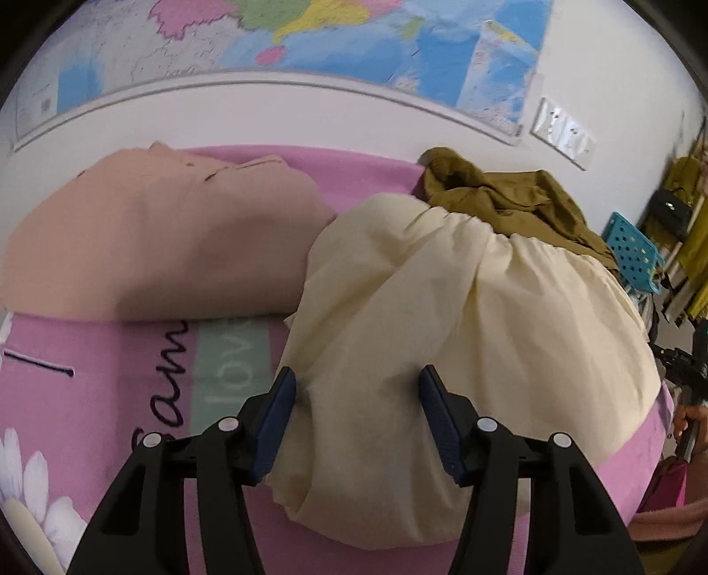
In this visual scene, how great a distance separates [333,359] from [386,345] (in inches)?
0.94

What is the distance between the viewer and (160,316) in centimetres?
13.9

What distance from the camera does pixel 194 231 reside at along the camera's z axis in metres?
0.15

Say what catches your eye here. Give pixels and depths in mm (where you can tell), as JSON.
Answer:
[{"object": "pink printed cloth", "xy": [110, 398]}, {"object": "folded peach garment", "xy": [155, 239], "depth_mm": 136}, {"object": "crumpled cream garment", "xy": [442, 319], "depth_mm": 131}, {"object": "socket strip", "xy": [562, 132]}, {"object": "wall map", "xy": [288, 40]}, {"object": "olive-brown garment", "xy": [508, 194], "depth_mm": 333}]

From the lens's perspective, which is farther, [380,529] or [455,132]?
[455,132]

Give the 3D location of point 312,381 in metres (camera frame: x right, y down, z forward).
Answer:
(-0.018, 0.034, 0.113)

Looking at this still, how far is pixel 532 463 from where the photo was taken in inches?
2.23

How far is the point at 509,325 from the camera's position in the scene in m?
0.14

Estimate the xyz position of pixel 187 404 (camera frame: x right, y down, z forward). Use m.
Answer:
(-0.092, 0.056, 0.122)

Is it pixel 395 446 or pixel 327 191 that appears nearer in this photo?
pixel 395 446

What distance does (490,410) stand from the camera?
11.2cm

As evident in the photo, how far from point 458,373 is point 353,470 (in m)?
0.07

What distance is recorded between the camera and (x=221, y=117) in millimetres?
255

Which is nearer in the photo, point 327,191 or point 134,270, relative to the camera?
point 134,270

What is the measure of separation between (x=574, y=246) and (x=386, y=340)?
363 mm

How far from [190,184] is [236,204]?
4.5 centimetres

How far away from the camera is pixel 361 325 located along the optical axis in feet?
0.40

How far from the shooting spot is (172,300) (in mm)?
138
